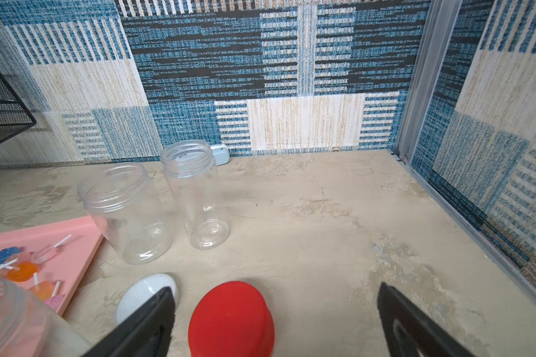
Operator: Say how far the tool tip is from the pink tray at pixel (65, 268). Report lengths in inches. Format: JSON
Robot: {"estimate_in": 12.0}
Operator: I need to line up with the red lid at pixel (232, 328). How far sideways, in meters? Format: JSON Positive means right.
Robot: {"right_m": -0.037}
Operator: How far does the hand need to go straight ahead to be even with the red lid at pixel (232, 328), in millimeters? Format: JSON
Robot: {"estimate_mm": 39}
